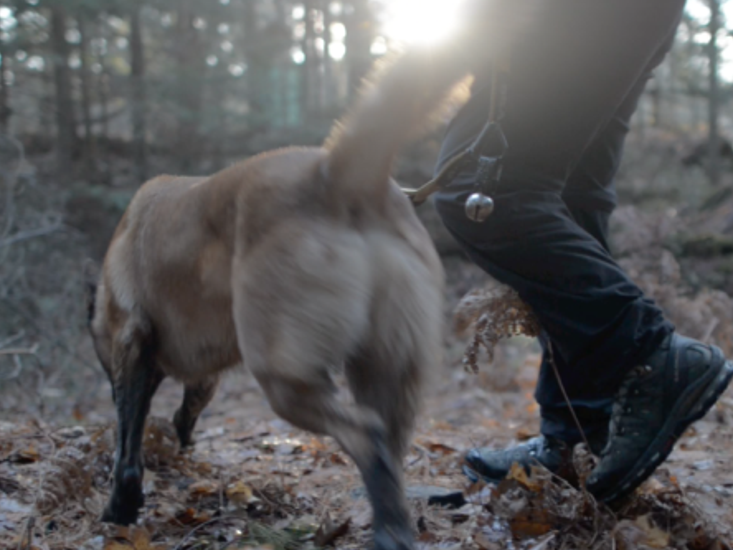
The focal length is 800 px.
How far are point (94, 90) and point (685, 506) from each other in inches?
583

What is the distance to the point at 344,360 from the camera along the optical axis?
7.35 ft

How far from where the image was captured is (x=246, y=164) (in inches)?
104

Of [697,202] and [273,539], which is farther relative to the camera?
[697,202]

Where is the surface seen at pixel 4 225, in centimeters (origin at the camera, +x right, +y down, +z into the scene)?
(-339, -46, 740)

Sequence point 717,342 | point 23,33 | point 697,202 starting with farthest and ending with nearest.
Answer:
point 697,202, point 23,33, point 717,342

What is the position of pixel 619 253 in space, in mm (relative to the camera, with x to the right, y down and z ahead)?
(2411, -200, 7672)

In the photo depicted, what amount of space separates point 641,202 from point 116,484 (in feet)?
41.2

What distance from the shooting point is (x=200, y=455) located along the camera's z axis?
4.15 meters

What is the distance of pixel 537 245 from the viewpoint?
7.91ft

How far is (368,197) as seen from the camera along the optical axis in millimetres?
2327

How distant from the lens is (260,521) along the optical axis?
120 inches

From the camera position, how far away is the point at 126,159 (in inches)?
602

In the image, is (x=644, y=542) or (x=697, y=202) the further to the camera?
(x=697, y=202)

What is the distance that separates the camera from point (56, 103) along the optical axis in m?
14.4

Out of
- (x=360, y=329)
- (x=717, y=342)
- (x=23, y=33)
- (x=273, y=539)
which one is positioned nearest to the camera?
(x=360, y=329)

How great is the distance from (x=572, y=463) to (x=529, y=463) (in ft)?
0.83

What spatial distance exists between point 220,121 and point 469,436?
1024 cm

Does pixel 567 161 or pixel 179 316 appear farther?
pixel 179 316

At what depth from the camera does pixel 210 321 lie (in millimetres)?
2802

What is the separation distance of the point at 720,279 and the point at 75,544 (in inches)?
352

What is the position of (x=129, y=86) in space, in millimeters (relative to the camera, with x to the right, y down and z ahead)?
(-3931, -3114, 13266)

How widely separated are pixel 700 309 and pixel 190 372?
197 inches
